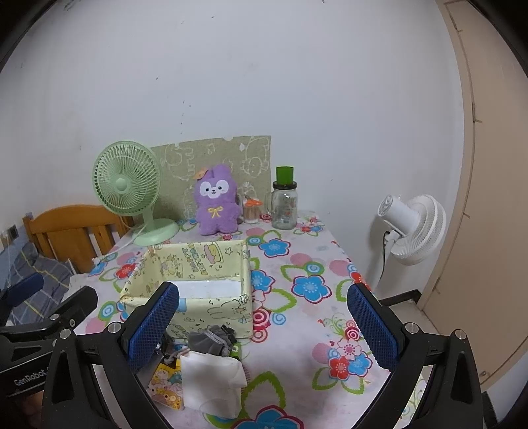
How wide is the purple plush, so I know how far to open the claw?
12.8 centimeters.
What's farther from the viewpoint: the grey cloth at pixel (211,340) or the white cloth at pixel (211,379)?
The grey cloth.
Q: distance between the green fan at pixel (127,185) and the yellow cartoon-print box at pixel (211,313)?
40.5 centimeters.
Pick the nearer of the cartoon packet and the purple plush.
The cartoon packet.
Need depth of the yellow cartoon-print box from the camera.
24.8 centimeters.
